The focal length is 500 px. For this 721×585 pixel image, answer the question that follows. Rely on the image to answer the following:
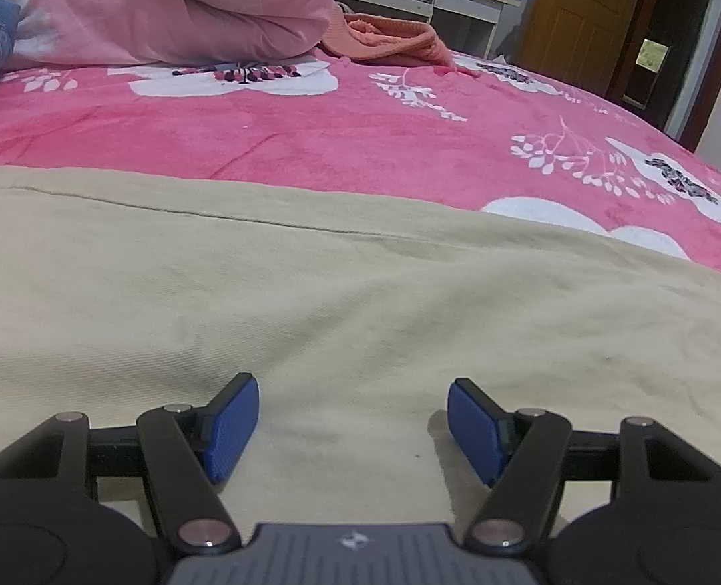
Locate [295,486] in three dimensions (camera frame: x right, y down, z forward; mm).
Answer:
(-17, 52, 126)

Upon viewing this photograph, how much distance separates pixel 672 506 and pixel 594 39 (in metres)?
2.564

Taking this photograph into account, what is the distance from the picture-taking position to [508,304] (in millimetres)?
223

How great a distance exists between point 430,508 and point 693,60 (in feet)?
11.443

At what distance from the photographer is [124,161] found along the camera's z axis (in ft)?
0.855

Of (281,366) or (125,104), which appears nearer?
(281,366)

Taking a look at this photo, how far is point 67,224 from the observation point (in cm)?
19.0

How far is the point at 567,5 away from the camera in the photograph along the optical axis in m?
1.823

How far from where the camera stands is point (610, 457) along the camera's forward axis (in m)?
0.092

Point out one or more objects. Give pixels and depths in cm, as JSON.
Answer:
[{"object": "bed", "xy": [349, 143], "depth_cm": 34.2}, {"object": "orange garment", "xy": [389, 40], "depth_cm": 63.9}]

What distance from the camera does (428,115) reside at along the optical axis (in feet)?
1.489

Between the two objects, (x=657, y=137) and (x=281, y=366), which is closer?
(x=281, y=366)

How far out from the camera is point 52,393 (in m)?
0.125

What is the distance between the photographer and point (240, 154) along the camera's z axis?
295 mm

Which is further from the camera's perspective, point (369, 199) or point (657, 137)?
point (657, 137)

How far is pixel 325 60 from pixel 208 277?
465 millimetres

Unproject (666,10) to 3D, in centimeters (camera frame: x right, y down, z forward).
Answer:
(202.8, -181.9, 243.1)

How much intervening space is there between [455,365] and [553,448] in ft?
0.314
